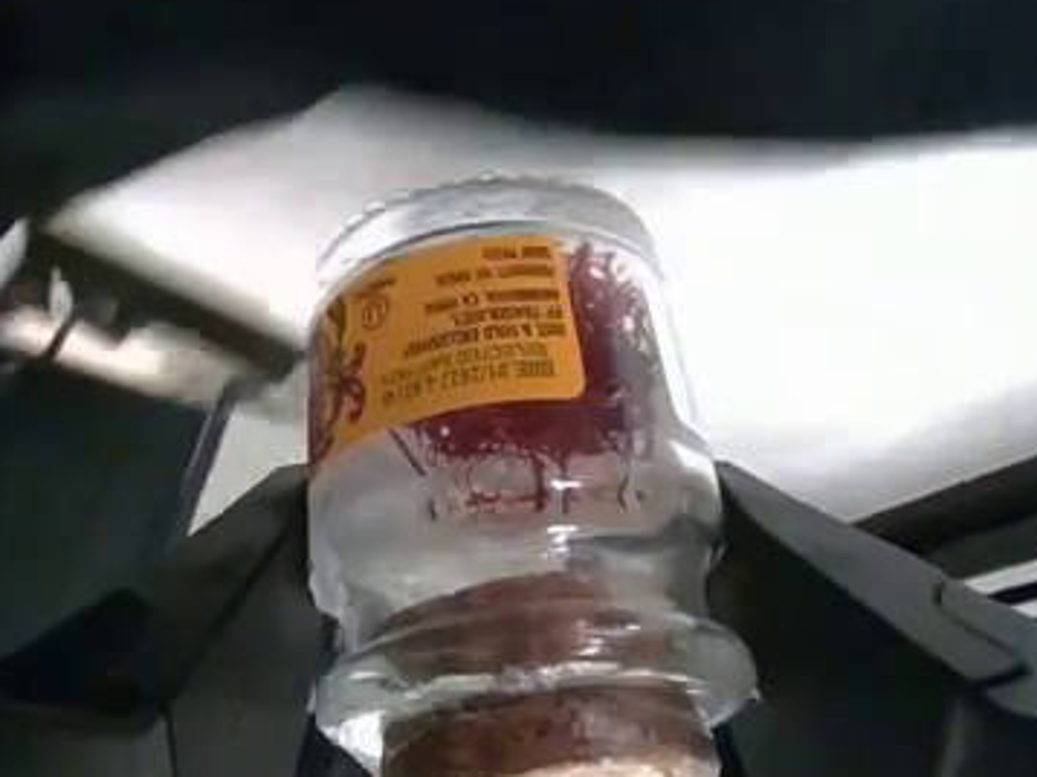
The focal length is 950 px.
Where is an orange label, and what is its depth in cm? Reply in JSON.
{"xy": [444, 334], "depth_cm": 8.8}
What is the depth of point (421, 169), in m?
0.13
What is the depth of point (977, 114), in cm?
10.4
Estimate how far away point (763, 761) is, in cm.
8.7
